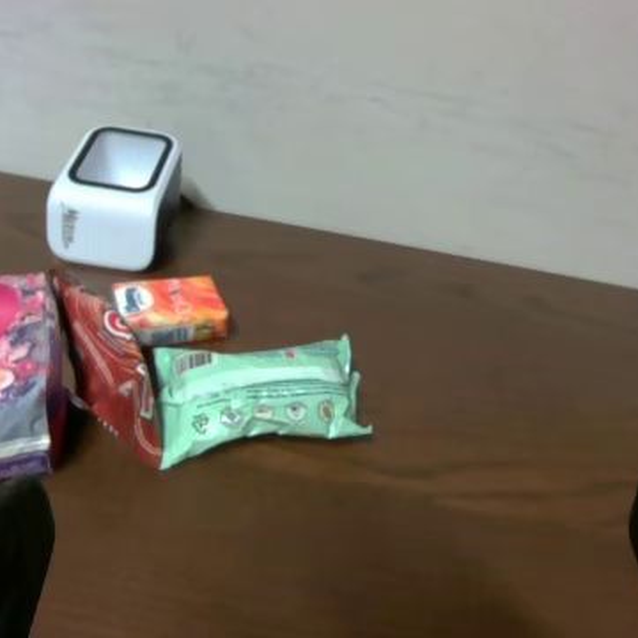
Query: which side of the image does the small orange packet at (171, 309) need to move toward to line up with the gripper?
Result: right
Query: Is the mint-green packet at (234, 397) situated farther than 400 millimeters from the tips of the gripper's fingers, straight-line?
Result: Nope
